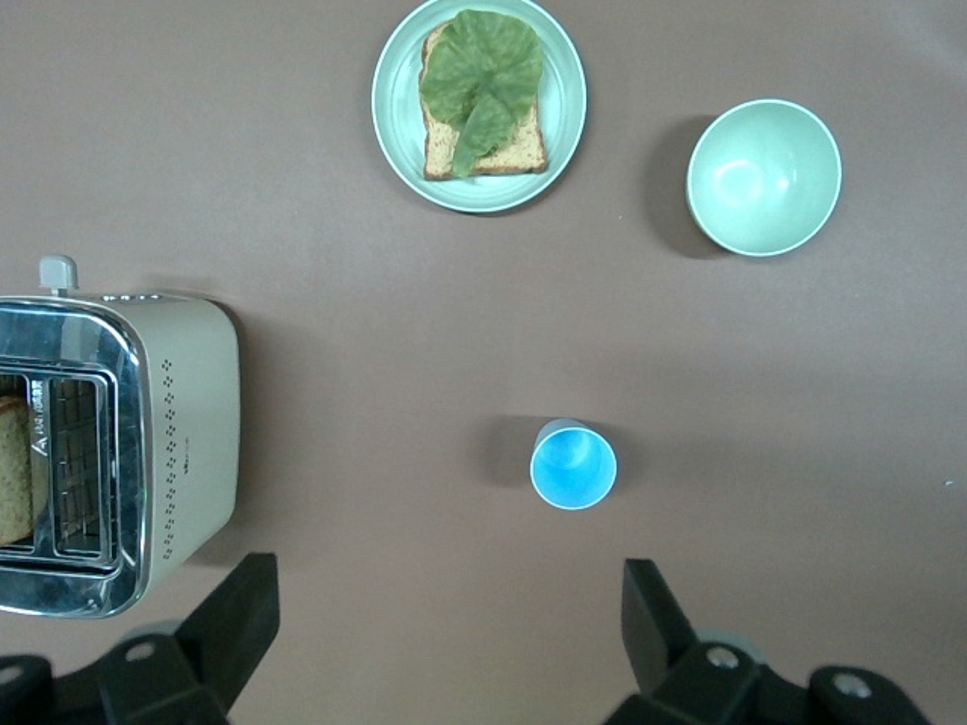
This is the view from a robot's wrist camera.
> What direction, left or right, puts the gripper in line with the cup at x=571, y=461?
right
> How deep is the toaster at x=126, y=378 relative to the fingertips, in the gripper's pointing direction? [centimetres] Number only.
27.1
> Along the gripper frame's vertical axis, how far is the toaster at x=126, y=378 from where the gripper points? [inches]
up 1.2
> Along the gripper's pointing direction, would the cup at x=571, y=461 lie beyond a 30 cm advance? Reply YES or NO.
YES
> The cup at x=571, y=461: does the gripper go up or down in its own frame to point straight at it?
down
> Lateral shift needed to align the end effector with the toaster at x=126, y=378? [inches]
left 10.2
